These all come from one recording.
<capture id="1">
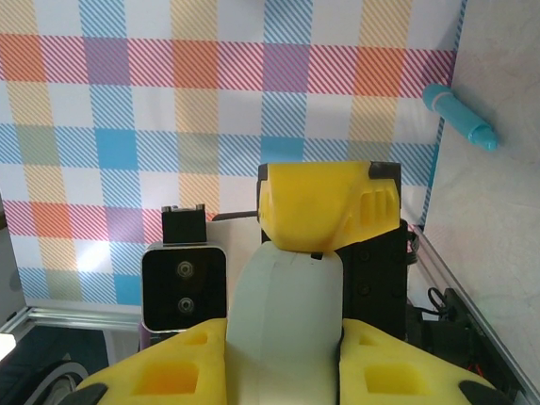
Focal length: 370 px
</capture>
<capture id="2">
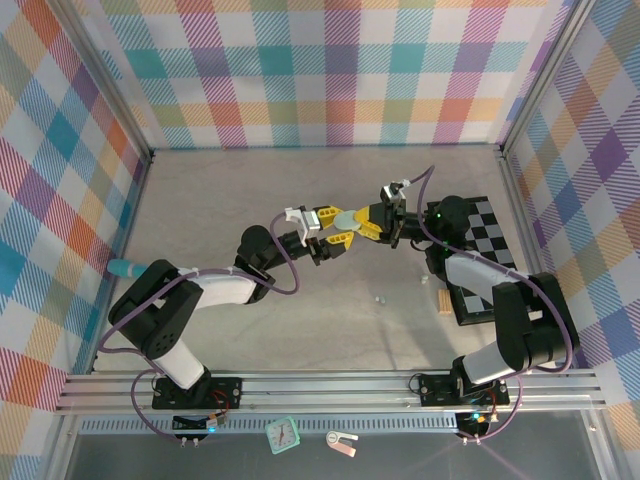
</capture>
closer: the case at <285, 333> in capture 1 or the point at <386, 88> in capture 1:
case at <285, 333> in capture 1
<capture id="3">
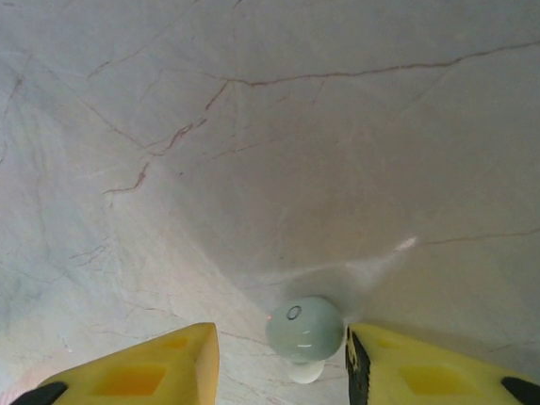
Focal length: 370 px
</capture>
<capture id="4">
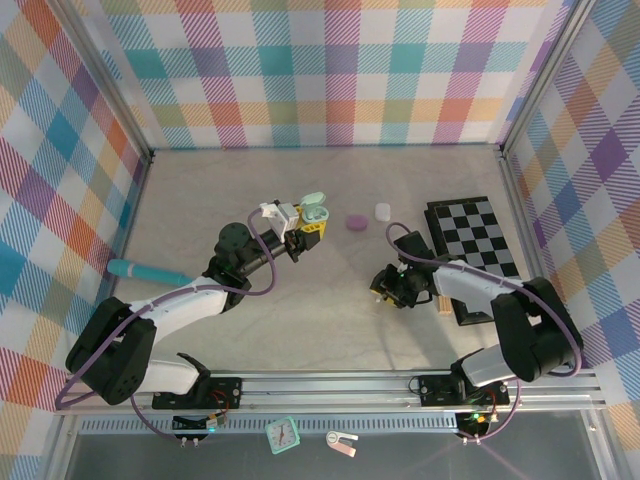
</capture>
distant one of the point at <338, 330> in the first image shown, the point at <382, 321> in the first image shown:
point at <382, 321> in the first image shown
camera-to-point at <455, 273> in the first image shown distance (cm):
58
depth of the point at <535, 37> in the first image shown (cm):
41
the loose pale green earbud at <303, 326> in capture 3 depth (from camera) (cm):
9
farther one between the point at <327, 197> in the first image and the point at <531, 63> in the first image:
point at <531, 63> in the first image
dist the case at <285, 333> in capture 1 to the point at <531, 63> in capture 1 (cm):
49
